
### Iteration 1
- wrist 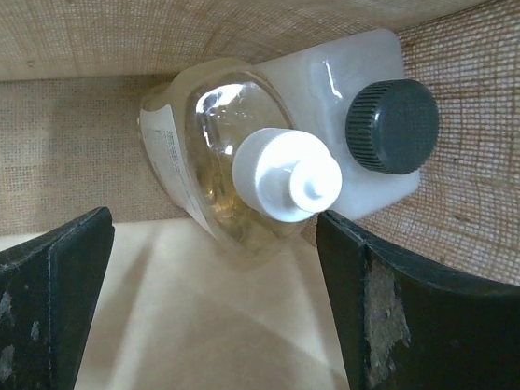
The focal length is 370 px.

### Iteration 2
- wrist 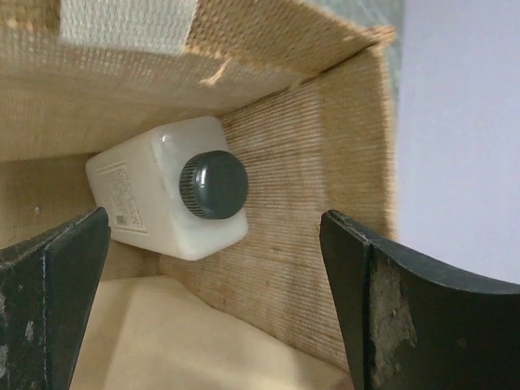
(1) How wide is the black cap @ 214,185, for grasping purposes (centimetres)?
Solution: 3.5
